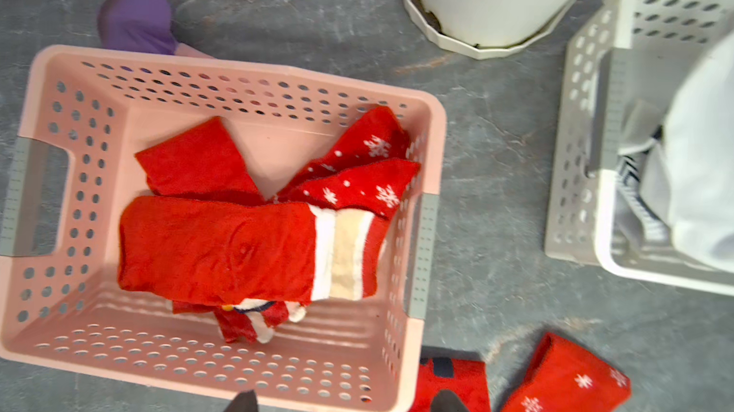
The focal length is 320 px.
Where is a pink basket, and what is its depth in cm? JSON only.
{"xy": [107, 101], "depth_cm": 28.8}
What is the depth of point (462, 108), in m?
0.308
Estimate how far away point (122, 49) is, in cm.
30.5
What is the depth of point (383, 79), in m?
0.312
